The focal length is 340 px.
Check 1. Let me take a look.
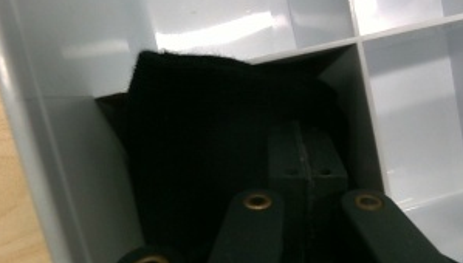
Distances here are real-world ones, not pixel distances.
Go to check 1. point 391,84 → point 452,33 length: 3.0 centimetres
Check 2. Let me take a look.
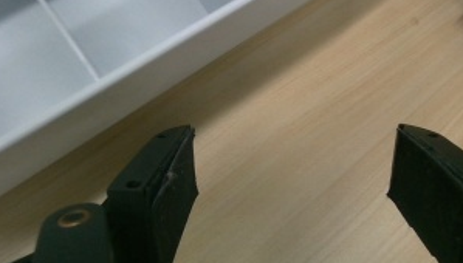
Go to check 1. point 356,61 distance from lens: 7.5 centimetres
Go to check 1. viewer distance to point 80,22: 7.8 centimetres
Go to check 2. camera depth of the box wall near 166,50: 8.5 centimetres
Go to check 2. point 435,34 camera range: 19.9 centimetres
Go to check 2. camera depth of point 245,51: 17.3 centimetres
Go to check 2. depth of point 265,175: 17.0 centimetres
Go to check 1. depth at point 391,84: 12.8 centimetres
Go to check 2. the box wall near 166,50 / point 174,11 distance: 9.0 centimetres
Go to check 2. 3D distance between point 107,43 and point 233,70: 6.0 centimetres
